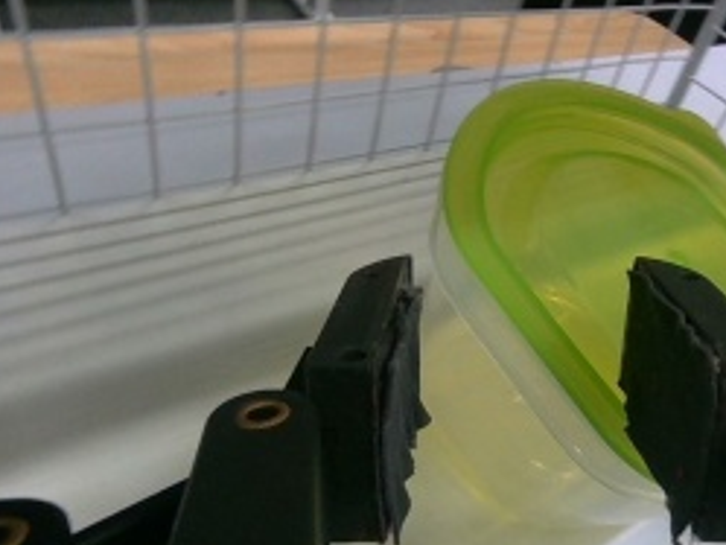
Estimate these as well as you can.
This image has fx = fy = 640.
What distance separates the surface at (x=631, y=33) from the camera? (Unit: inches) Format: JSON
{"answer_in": 17.0}
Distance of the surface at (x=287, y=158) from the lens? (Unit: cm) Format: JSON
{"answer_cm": 23.8}
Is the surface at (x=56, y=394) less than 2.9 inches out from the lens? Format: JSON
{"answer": false}
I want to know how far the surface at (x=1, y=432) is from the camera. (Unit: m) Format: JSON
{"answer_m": 0.150}
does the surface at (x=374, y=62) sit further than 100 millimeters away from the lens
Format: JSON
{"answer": true}
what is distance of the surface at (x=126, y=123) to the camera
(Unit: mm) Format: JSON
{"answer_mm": 243}
